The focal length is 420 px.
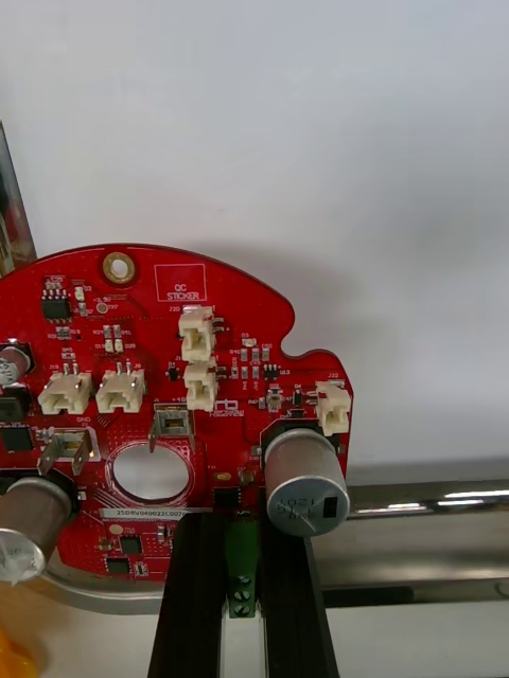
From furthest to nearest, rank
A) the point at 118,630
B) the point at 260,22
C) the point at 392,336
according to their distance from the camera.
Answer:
1. the point at 118,630
2. the point at 392,336
3. the point at 260,22

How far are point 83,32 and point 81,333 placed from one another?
0.228 feet

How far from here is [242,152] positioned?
0.10 m

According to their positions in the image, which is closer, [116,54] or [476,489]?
[116,54]

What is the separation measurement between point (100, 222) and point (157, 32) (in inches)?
1.86

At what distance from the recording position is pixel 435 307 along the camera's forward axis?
0.407ft

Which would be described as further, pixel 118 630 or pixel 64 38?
pixel 118 630

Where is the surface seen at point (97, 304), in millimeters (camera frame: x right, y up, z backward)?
(-30, 5, -84)

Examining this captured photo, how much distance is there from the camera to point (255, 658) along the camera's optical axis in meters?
0.19

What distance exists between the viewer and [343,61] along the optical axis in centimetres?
9.8

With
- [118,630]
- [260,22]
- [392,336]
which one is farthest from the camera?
[118,630]

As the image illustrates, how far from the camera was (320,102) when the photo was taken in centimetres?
10.1

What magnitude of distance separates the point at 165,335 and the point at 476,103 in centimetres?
9.4

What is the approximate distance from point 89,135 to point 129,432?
7.4cm

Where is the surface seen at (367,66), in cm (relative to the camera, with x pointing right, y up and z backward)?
(2.9, 6.3, -9.8)

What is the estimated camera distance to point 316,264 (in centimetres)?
11.8

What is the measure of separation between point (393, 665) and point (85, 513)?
0.632 ft

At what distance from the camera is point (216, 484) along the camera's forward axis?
0.10m

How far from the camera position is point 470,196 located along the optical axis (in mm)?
111

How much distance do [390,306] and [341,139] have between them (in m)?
0.05

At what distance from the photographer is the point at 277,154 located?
0.346 ft

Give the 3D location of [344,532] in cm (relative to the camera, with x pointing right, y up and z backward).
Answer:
(3.5, -7.0, -14.3)
